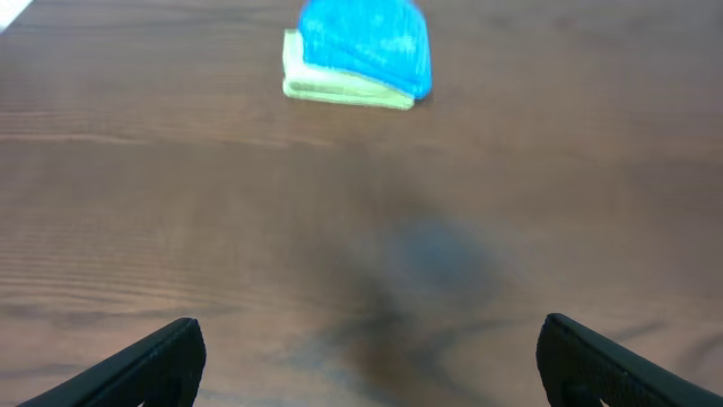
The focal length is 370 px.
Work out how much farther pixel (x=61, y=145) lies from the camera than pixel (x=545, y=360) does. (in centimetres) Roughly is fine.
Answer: 33
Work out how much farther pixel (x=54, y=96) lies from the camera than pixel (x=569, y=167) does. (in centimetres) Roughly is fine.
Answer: 7
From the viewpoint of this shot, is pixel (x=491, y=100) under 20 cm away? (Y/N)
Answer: N.
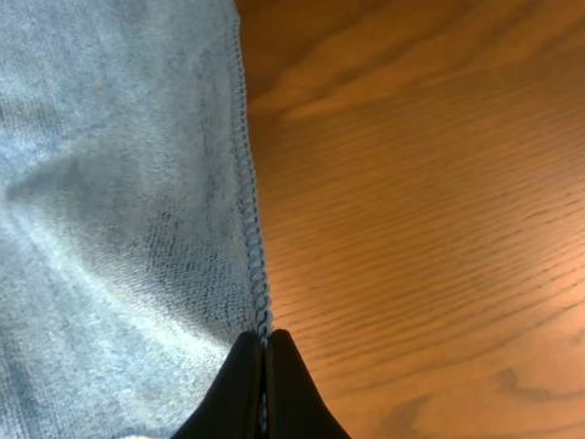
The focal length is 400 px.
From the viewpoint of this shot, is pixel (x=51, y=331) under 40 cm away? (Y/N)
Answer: Y.
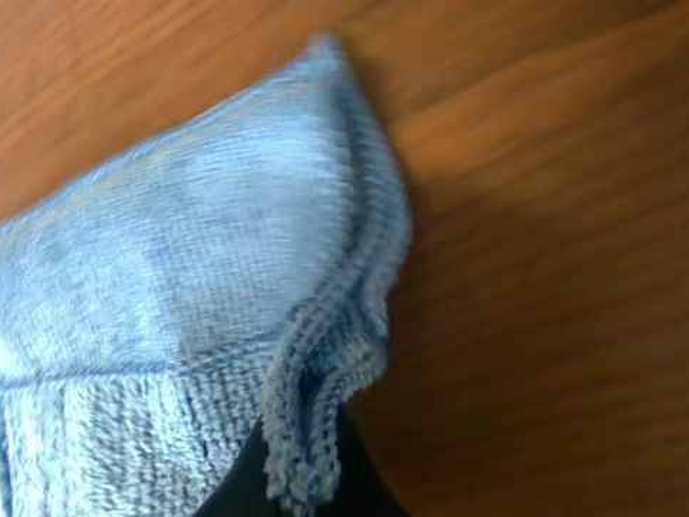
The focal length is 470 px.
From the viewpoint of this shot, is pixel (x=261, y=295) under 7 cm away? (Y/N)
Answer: N.
